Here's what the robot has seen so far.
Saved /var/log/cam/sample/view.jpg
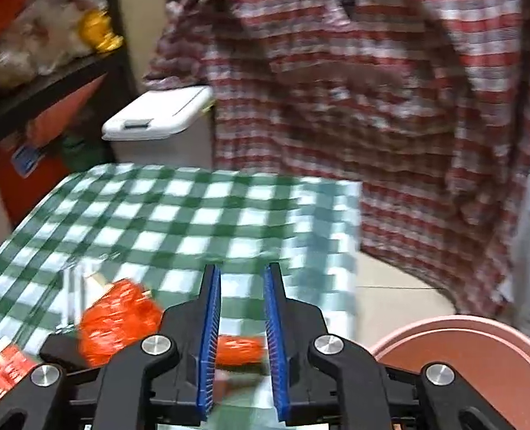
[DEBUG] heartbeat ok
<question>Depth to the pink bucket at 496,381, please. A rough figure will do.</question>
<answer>Somewhere near 33 centimetres.</answer>
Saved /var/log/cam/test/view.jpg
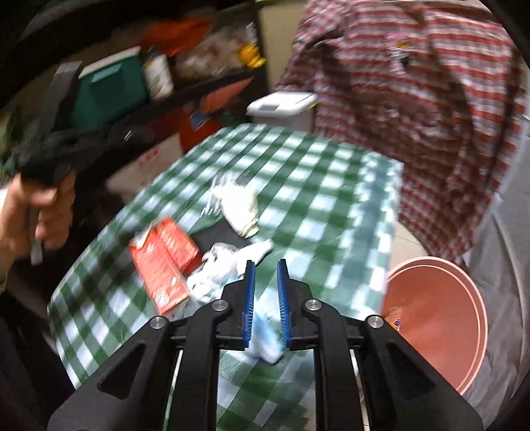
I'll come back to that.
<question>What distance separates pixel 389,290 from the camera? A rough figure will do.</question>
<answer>I'd say 28 centimetres.</answer>
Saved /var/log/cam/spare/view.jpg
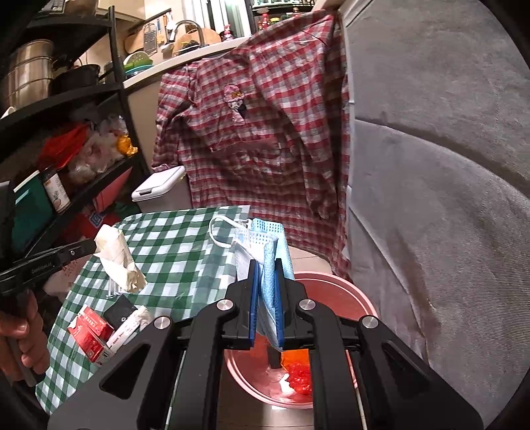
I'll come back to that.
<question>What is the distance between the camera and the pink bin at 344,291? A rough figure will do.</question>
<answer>33 centimetres, roughly.</answer>
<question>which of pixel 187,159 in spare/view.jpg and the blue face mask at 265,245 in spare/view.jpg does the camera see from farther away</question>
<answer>The more distant is pixel 187,159 in spare/view.jpg.</answer>
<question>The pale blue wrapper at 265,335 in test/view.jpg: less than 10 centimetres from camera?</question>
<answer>no</answer>
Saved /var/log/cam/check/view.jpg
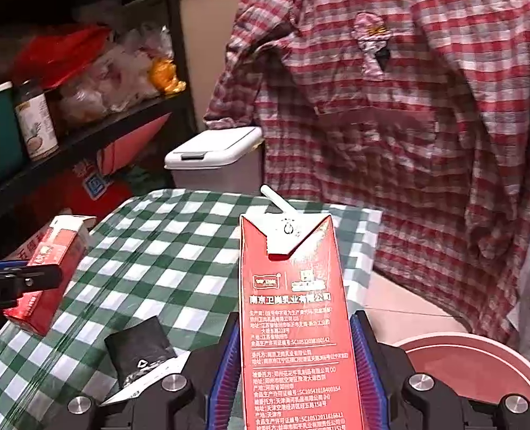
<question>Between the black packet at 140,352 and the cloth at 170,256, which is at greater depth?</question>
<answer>The cloth is the more distant one.</answer>
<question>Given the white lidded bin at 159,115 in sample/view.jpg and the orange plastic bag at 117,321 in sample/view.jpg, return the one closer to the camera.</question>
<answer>The orange plastic bag, it seems.</answer>
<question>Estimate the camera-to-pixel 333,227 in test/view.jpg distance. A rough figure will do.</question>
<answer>Estimated at 27 centimetres.</answer>
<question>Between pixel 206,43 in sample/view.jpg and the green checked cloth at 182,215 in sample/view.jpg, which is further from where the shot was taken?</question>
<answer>Farther: pixel 206,43 in sample/view.jpg</answer>
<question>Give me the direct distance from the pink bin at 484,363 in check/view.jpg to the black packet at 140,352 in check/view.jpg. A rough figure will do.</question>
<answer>Just about 39 centimetres.</answer>
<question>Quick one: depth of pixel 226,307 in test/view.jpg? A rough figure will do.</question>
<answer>Pixel 226,307 in test/view.jpg sits about 7 centimetres away.</answer>
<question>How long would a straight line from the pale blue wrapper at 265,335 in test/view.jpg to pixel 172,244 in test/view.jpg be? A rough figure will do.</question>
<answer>It comes to 17 centimetres.</answer>
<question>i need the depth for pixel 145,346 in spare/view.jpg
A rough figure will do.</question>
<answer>That's 5 centimetres.</answer>
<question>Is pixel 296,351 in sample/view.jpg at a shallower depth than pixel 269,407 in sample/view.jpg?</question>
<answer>yes</answer>
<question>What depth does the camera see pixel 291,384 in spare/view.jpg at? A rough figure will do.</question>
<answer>Pixel 291,384 in spare/view.jpg sits about 34 centimetres away.</answer>
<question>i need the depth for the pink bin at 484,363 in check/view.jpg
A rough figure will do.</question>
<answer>Roughly 29 centimetres from the viewpoint.</answer>
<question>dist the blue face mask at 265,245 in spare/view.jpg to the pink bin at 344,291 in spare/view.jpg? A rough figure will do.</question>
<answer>About 27 centimetres, straight-line.</answer>
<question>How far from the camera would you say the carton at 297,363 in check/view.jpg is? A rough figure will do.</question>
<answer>Estimated at 9 centimetres.</answer>
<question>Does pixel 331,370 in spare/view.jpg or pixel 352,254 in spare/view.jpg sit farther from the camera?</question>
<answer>pixel 352,254 in spare/view.jpg</answer>
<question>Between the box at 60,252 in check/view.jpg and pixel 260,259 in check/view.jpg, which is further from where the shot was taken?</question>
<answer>Farther: the box at 60,252 in check/view.jpg</answer>
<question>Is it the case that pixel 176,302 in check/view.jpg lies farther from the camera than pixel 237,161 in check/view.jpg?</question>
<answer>no</answer>
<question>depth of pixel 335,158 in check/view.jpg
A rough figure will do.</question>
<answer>It's about 82 centimetres away.</answer>
